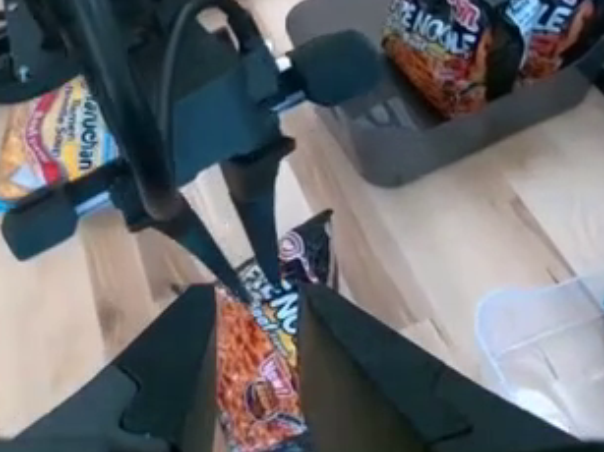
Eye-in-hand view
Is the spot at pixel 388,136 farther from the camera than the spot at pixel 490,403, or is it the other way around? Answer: spot at pixel 388,136
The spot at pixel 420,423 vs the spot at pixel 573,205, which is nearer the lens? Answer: spot at pixel 420,423
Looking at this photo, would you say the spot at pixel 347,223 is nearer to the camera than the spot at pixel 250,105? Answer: No.
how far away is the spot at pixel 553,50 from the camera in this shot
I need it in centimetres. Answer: 44.4
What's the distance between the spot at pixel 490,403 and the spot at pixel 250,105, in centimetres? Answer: 18.8
